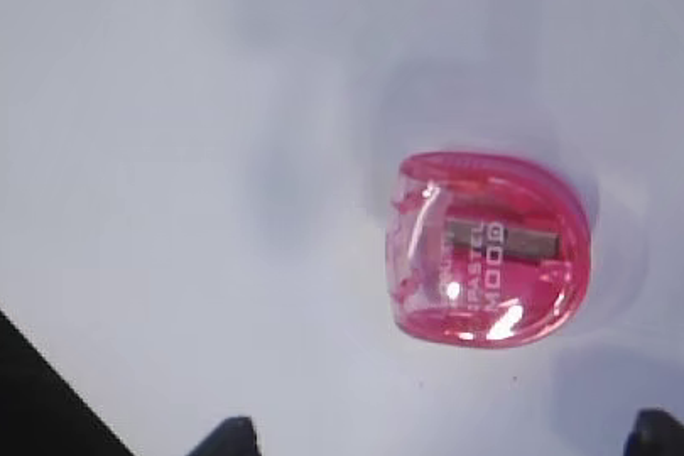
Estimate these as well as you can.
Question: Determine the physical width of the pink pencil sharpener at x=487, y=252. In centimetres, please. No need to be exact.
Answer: 4 cm

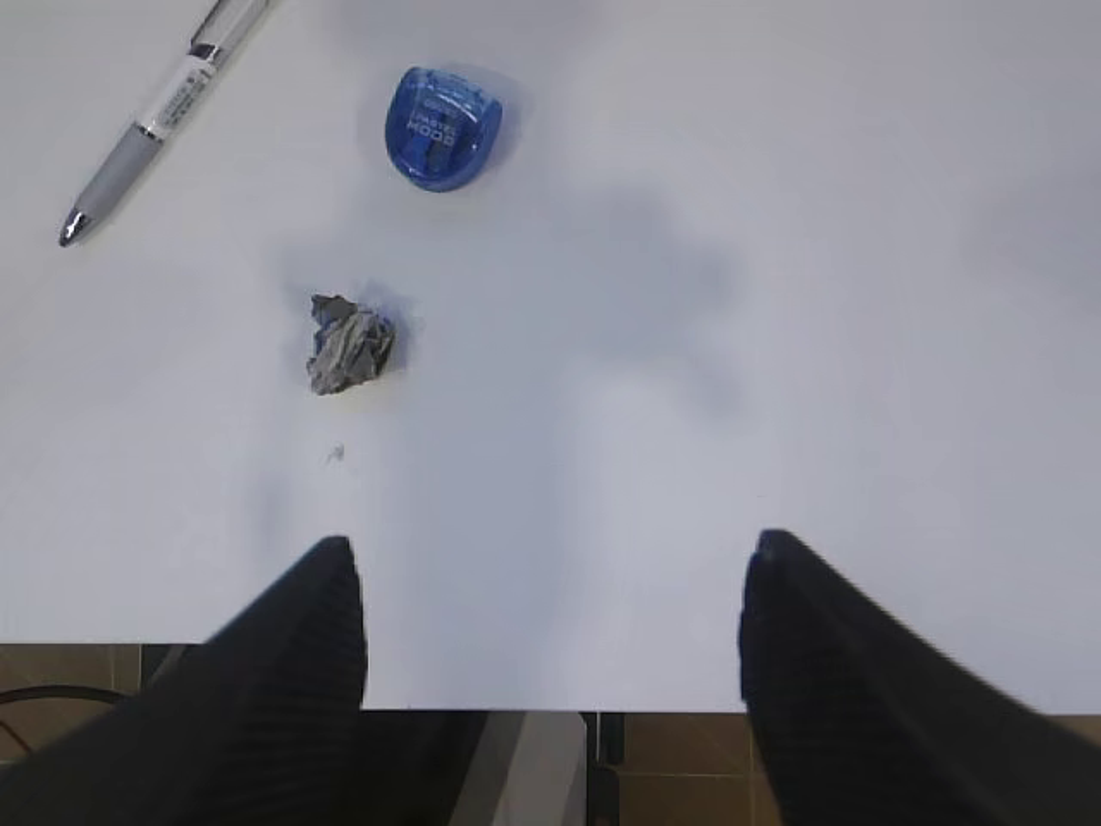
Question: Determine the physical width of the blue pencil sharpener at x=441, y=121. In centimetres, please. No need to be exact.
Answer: 4 cm

